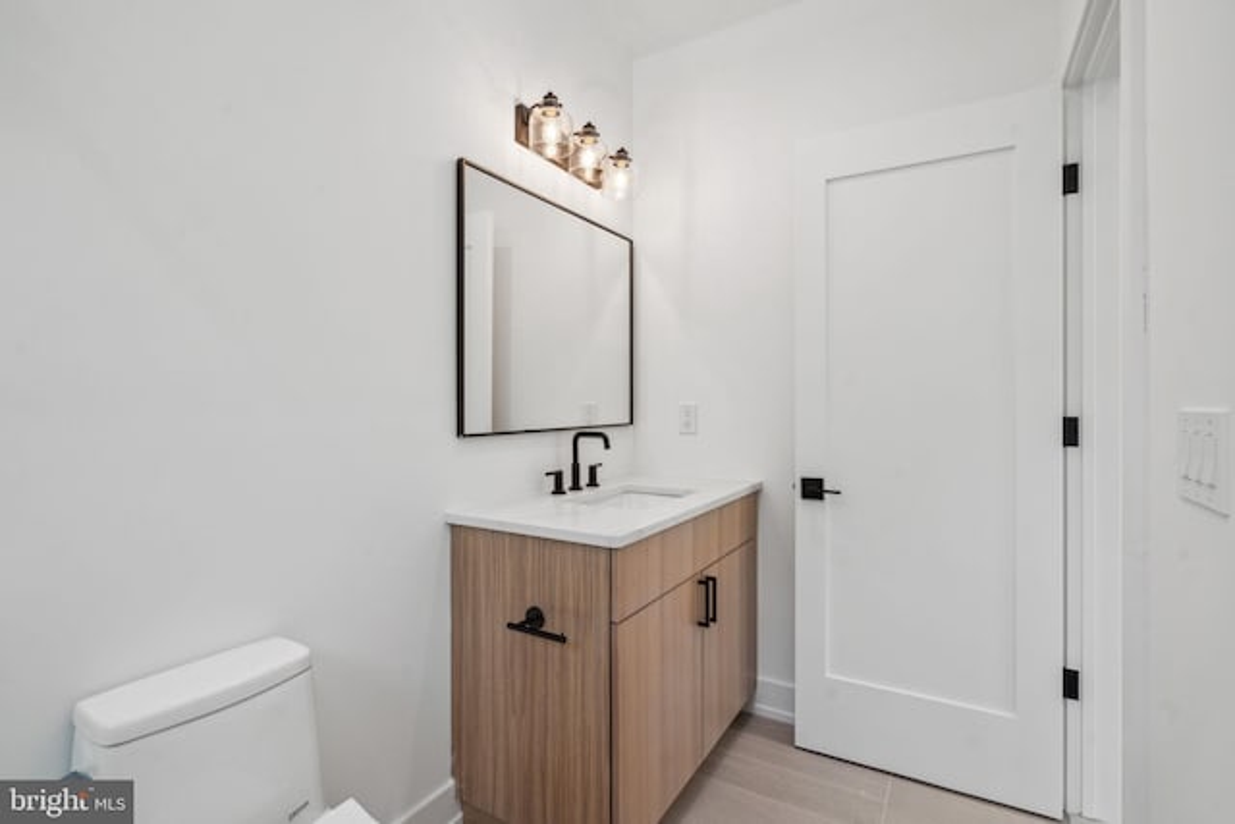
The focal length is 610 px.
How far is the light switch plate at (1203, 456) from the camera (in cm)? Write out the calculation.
Endpoints: (1211, 408), (1211, 513)
True size ~ 12.9 cm
Apparent size = 513 - 408 = 105 px
Distance from the camera = focal length * true size / apparent size = 610 * 12.9 / 105 = 74.9 cm
